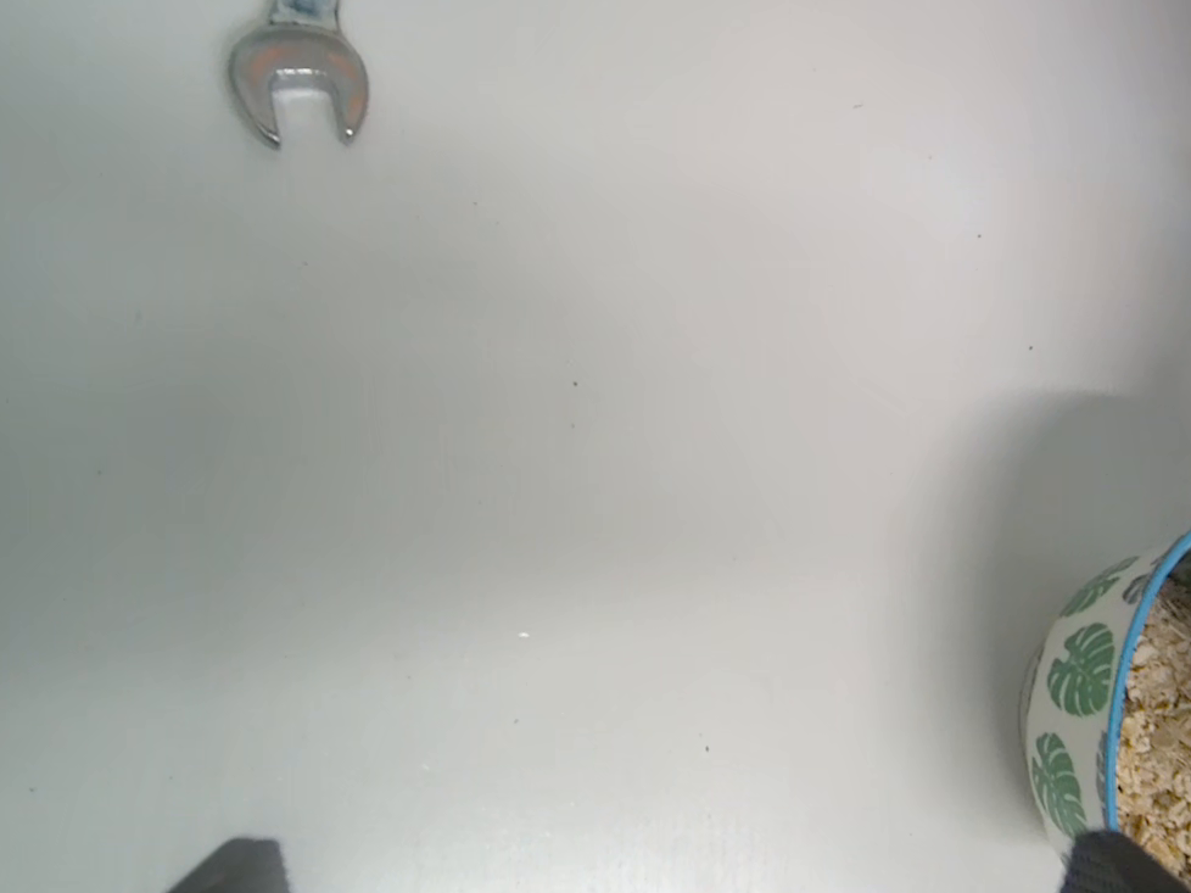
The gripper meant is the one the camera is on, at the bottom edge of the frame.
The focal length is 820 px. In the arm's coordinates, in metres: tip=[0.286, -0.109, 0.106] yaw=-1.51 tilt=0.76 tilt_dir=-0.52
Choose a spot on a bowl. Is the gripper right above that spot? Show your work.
Bowl: at (1074, 698)
Where the gripper would land: (474, 714)
Offset right in the image: about 0.136 m
Offset up in the image: about -0.001 m
Image right, in the arm's axes = (cos(yaw), sin(yaw)) = (cos(-1.51), sin(-1.51)) = (0.061, -0.998)
Image up, in the arm's axes = (-sin(yaw), cos(yaw)) = (0.998, 0.061)
Move = offset right * image right + offset up * image up = 0.136 * (0.061, -0.998) + (-0.001) * (0.998, 0.061) = (0.007, -0.136) m
New position = tip + move = (0.286, -0.109) + (0.007, -0.136) = (0.293, -0.245) m
Length of the move = sqrt(0.007^2 + (-0.136)^2) = 0.136 m
Lined up (within 0.02 m)? 0.136 >= 0.02, so no
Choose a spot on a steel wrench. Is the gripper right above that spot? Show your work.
Steel wrench: at (295, 54)
Where the gripper would land: (474, 714)
Offset right in the image: about -0.042 m
Offset up in the image: about 0.130 m
Image right, in the arm's axes = (cos(yaw), sin(yaw)) = (cos(-1.51), sin(-1.51)) = (0.061, -0.998)
Image up, in the arm's axes = (-sin(yaw), cos(yaw)) = (0.998, 0.061)
Move = offset right * image right + offset up * image up = -0.042 * (0.061, -0.998) + 0.130 * (0.998, 0.061) = (0.127, 0.050) m
New position = tip + move = (0.286, -0.109) + (0.127, 0.050) = (0.413, -0.059) m
Length of the move = sqrt(0.127^2 + 0.050^2) = 0.136 m
Lined up (within 0.02 m)? 0.136 >= 0.02, so no
